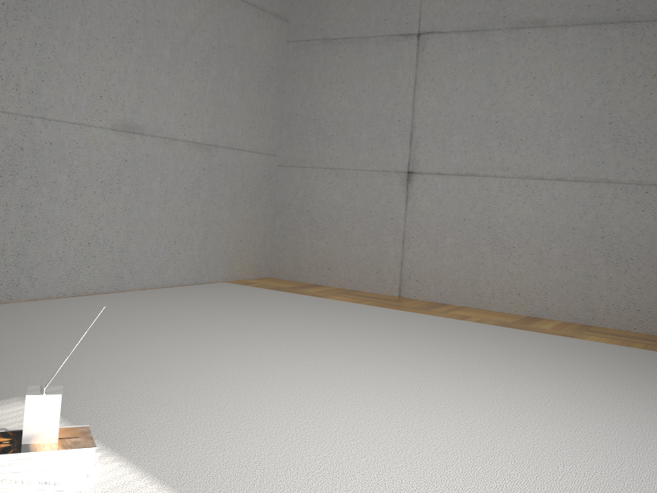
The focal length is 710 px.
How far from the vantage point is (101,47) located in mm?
4892

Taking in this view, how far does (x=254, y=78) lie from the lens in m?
6.43

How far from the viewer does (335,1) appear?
6514 millimetres

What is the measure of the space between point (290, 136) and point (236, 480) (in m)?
5.05

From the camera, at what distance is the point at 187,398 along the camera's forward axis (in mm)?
2784

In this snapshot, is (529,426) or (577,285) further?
(577,285)

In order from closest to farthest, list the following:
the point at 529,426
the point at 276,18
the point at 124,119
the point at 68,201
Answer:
the point at 529,426 → the point at 68,201 → the point at 124,119 → the point at 276,18

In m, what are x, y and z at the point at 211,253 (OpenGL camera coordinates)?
(-1.01, -0.06, -6.17)

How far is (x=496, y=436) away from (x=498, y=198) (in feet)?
11.2

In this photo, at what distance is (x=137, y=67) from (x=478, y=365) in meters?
3.28

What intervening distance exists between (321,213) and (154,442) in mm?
4473

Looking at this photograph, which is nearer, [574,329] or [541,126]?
[574,329]

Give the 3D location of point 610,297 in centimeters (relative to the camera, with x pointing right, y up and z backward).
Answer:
(211, -38, -537)

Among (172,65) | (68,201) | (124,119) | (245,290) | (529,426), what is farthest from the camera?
(245,290)

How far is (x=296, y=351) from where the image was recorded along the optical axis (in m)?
3.76

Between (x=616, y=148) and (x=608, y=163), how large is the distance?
122mm

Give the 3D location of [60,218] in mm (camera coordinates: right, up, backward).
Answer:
(-1804, 188, -4780)

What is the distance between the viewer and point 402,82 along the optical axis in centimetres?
619

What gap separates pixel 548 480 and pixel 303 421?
854 mm

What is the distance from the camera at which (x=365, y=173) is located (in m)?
6.39

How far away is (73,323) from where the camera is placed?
404 cm

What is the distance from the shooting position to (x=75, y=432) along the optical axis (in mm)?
2048

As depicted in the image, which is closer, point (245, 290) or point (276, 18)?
point (245, 290)
